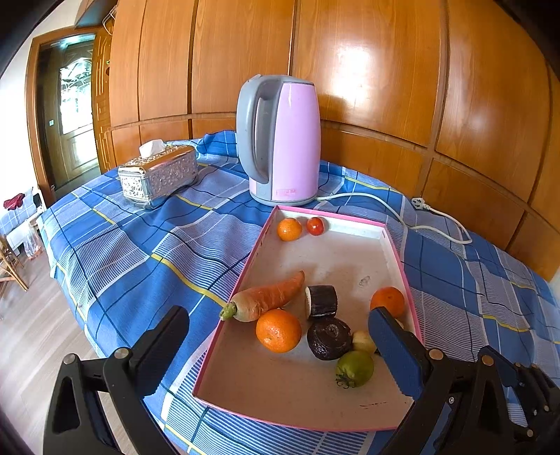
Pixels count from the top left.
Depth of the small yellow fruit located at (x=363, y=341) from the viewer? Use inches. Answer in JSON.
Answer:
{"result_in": 6.6}
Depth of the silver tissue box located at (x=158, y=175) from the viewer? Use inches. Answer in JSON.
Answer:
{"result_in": 14.9}
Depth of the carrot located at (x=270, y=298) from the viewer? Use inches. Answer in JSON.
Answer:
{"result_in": 7.6}
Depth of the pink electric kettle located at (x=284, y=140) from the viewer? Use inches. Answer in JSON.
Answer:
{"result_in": 12.9}
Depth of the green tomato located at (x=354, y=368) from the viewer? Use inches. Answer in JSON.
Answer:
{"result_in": 5.7}
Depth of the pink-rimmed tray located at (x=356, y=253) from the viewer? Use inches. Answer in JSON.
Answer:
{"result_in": 11.9}
